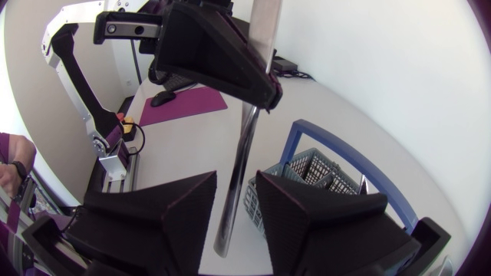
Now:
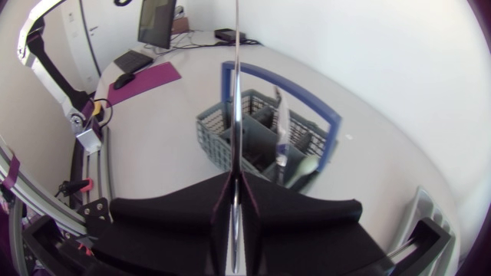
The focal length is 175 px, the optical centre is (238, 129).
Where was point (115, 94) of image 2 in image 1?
[151, 112]
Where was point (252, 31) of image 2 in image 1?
[304, 63]
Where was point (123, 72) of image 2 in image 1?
[163, 88]
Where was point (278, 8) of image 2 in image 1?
[334, 42]
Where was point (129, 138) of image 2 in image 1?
[160, 171]
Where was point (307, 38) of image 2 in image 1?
[363, 80]
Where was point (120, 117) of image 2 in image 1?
[154, 142]
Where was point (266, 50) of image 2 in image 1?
[318, 86]
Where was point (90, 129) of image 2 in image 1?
[116, 155]
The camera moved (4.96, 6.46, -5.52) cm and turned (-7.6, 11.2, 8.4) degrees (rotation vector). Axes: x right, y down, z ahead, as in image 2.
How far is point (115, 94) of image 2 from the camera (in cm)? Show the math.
Same point in image 1: (151, 112)
Lens distortion: too large to triangulate
Estimated depth ≈ 61.4 cm
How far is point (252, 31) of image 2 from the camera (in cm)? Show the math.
Same point in image 1: (304, 63)
Lens distortion: too large to triangulate
Estimated depth ≈ 99.7 cm
